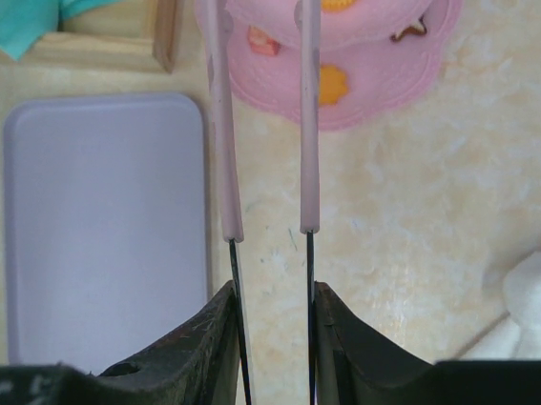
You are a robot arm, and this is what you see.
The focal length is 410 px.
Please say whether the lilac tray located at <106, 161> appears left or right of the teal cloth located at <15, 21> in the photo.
right
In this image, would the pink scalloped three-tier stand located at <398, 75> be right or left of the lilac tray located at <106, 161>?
right
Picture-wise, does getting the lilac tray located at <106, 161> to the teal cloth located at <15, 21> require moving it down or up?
up
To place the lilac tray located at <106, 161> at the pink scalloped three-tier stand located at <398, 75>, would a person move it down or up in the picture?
up
